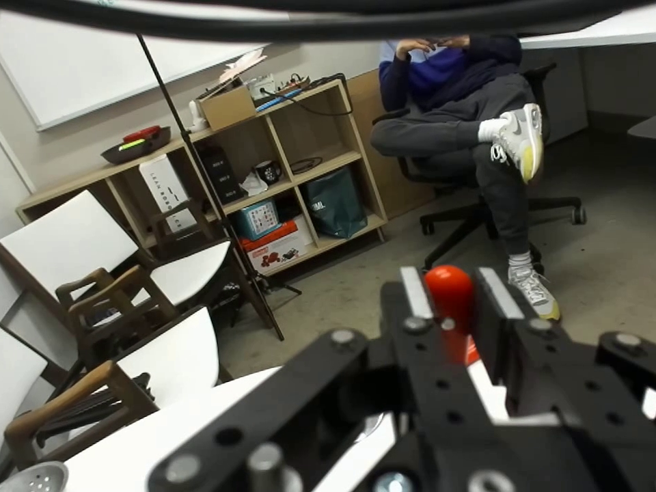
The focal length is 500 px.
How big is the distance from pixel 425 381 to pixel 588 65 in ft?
9.990

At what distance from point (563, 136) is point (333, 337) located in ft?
10.066

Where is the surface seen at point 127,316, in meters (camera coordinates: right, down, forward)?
(-0.574, 0.203, 1.469)

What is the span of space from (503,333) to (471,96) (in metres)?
1.804

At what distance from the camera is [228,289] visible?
84.86 inches

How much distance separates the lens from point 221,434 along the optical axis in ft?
0.291

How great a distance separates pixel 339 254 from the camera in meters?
2.511

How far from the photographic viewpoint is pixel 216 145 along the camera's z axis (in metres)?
2.165

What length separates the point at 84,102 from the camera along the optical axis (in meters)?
2.105

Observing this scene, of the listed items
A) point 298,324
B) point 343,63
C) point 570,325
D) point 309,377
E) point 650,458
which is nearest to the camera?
point 650,458

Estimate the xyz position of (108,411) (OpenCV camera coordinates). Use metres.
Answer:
(-0.490, 0.371, 1.153)

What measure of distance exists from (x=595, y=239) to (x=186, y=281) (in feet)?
5.130

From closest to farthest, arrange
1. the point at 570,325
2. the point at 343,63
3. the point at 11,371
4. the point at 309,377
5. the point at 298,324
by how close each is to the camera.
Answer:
the point at 309,377 → the point at 11,371 → the point at 570,325 → the point at 298,324 → the point at 343,63

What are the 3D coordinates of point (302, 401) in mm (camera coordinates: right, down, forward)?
(-5, 30, 96)

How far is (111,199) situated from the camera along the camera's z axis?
2124 millimetres

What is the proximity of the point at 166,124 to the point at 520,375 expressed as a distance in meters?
2.286

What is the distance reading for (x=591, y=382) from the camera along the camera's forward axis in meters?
0.097

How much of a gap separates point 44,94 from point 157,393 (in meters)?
1.470

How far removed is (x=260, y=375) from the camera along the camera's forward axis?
0.573 metres

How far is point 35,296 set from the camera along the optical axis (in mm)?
1706

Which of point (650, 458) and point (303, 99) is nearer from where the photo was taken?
point (650, 458)

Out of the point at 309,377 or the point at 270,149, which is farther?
the point at 270,149

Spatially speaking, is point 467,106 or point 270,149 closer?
point 467,106
